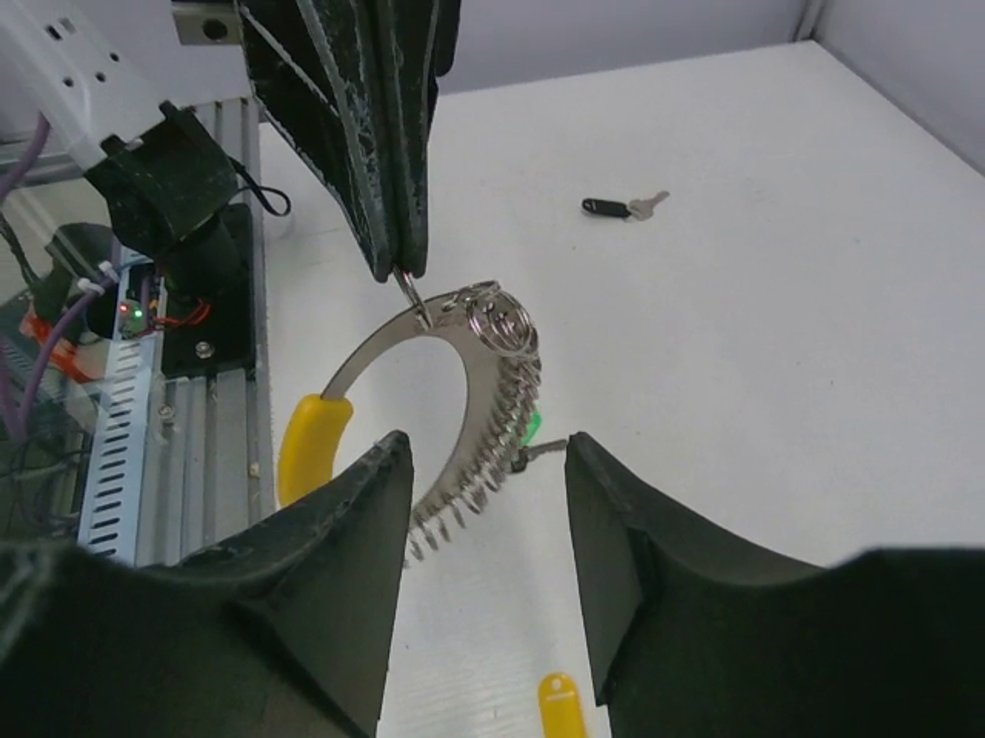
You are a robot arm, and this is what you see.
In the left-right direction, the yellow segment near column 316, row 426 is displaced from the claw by 0.049 meters to the left.
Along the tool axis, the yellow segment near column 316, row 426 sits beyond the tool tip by 0.014 meters.
